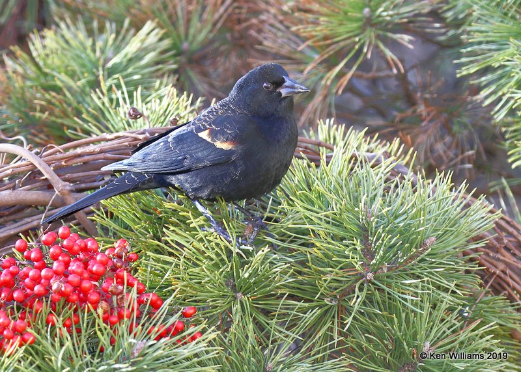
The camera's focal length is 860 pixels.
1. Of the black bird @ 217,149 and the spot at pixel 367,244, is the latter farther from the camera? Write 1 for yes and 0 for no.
0
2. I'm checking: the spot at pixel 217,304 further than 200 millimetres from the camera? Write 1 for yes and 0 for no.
1
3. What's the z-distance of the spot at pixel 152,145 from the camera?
approx. 599 millimetres
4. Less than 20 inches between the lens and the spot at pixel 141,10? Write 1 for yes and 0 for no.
0
